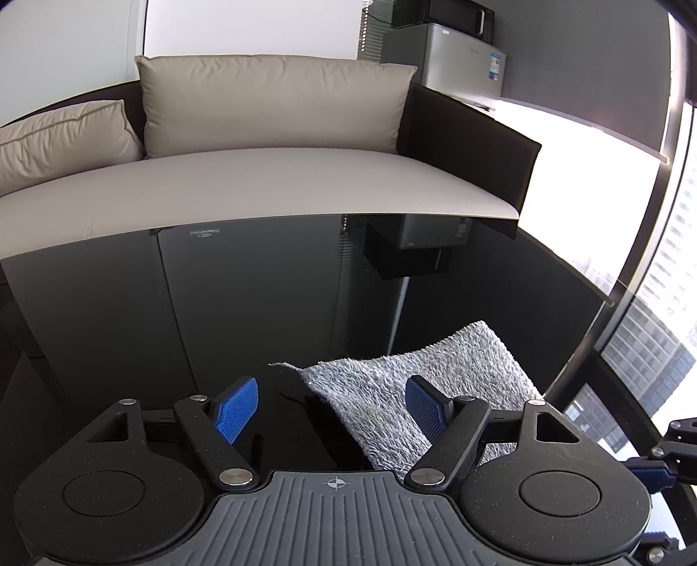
Prompt: Say the depth of the grey terry towel located at (377, 395). In inches, please.
Response: 7.0

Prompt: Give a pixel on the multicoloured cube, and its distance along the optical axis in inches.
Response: Not in frame

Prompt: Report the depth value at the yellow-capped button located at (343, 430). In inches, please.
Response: Not in the image

Prompt: Find a glossy black table. Give the pixel, then the depth in inches.
Response: (262, 313), 10.1 inches

Prompt: The beige sofa located at (262, 187): less than 15 inches from camera? Answer yes or no.
Response: No

